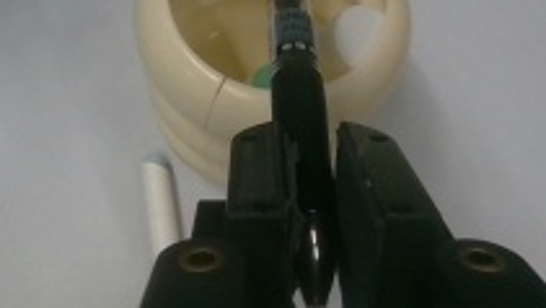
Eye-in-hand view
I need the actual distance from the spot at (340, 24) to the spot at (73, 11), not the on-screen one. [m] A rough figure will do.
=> approx 0.17 metres
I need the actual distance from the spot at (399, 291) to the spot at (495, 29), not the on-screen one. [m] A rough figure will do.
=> approx 0.28 metres
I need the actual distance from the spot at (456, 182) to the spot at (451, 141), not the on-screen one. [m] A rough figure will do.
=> approx 0.02 metres
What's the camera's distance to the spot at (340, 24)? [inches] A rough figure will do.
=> About 8 inches.
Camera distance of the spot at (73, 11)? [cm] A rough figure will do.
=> The camera is 30 centimetres from the spot at (73, 11).
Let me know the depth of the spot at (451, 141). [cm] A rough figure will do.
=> I'd estimate 29 centimetres.
